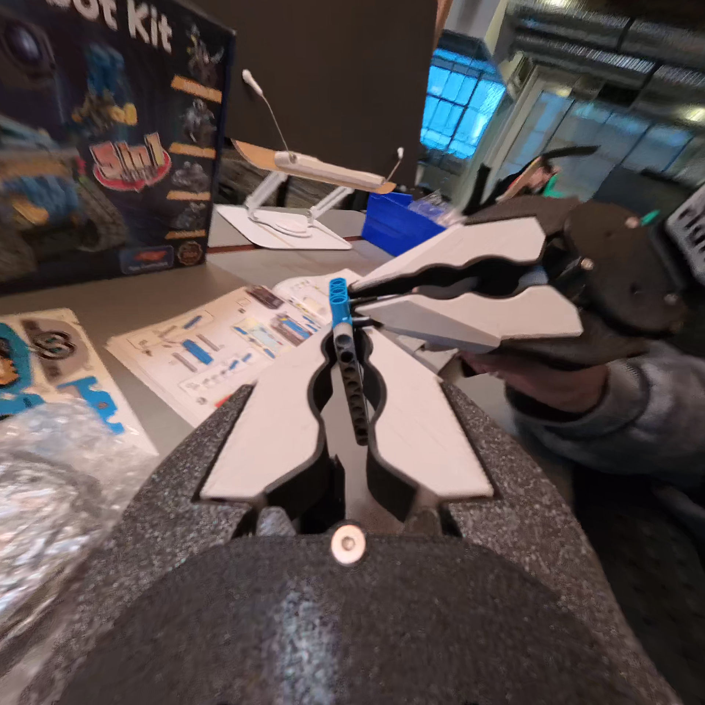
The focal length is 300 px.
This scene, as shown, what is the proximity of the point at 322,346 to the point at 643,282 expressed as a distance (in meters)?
0.156

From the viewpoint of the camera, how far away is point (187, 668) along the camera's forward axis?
0.039m

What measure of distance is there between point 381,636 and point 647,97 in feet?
23.435

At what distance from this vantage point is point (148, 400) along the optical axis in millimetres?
209

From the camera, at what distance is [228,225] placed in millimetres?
495

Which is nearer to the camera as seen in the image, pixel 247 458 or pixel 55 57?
pixel 247 458

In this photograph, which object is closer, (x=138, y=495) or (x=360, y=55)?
(x=138, y=495)

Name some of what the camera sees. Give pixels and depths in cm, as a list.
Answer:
- table (114,301): 27.3 cm

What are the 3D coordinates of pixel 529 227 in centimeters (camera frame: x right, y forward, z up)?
(8.8, 14.7, 6.2)

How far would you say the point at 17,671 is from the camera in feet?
0.295

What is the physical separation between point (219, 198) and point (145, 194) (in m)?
2.574

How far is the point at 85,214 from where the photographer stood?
0.245 m

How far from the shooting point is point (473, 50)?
457.2 cm

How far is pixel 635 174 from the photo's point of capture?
14.872ft

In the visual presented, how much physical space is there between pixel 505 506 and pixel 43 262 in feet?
1.160

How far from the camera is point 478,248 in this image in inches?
5.46

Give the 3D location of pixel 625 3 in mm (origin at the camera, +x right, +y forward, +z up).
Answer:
(3262, 3539, 4175)

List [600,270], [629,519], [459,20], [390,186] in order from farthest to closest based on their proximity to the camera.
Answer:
[459,20]
[390,186]
[629,519]
[600,270]
